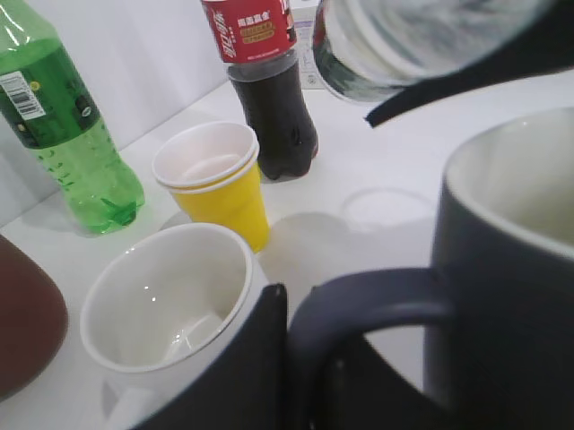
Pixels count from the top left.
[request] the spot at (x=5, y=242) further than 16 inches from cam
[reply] no
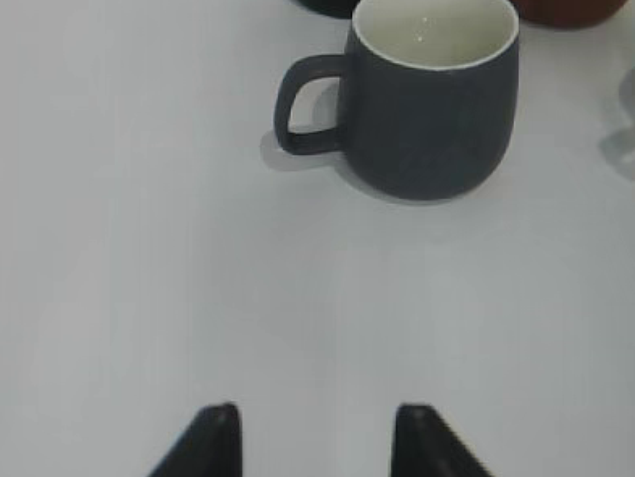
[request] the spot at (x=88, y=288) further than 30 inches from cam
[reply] no
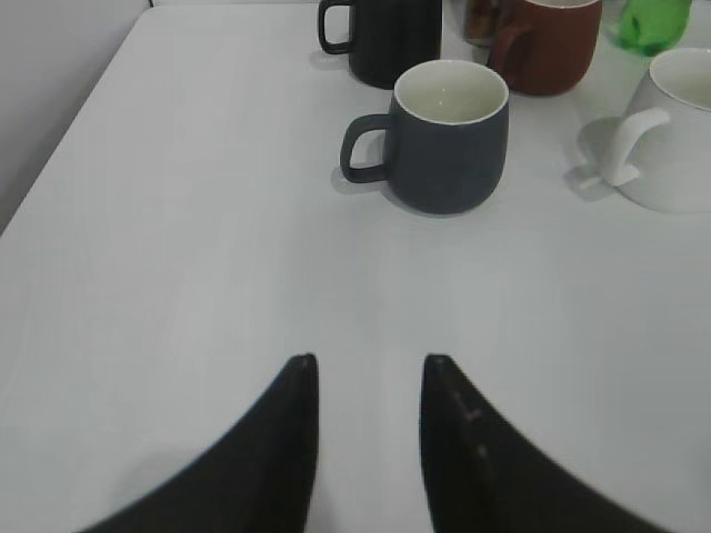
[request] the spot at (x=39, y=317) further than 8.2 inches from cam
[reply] yes
